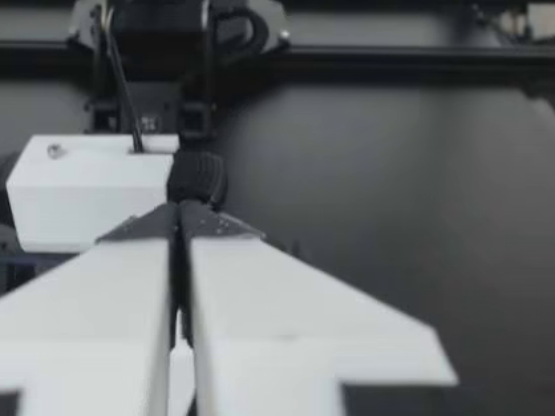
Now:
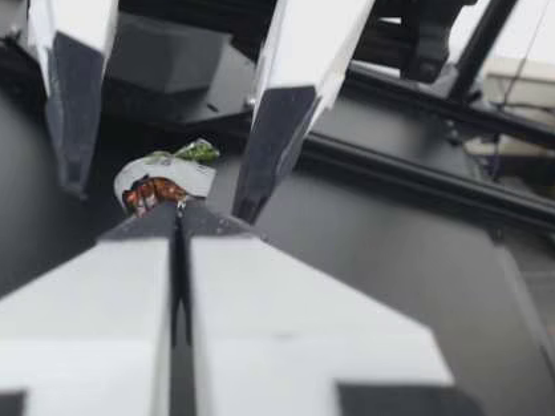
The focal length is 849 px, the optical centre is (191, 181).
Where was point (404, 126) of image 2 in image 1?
[436, 20]
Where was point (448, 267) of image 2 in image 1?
[486, 125]
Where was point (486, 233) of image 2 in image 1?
[519, 89]
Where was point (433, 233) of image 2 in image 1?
[469, 101]
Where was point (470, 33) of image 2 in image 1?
out of view
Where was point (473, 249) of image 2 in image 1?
[508, 105]
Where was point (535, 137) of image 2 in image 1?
out of view
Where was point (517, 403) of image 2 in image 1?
out of view
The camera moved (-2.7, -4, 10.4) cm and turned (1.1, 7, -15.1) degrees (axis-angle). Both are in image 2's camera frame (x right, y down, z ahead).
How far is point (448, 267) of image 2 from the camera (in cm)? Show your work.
Same point in image 1: (486, 125)
Lens distortion: small
Without the rotation = (486, 125) rotated by (-1.1, -7, 15.1) degrees = (377, 206)
Parallax in x = 377 - 448 = -71 px
Pixels from centre = 377 - 191 = 186 px
Depth = (focal length · move right - pixels from centre · move ahead) / parallax = (849 · (-2.7) - 186 · 10.4) / (-71) = (-2292.3 - 1934.4) / (-71) = -4226.7 / (-71) = 59.5 cm
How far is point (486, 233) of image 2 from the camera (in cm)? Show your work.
Same point in image 1: (519, 89)
Lens distortion: small
Without the rotation = (519, 89) rotated by (-1.1, -7, 15.1) degrees = (415, 180)
Parallax in x = 415 - 486 = -71 px
Pixels from centre = 415 - 191 = 224 px
Depth = (focal length · move right - pixels from centre · move ahead) / parallax = (849 · (-2.7) - 224 · 10.4) / (-71) = (-2292.3 - 2329.6) / (-71) = -4621.9 / (-71) = 65.1 cm
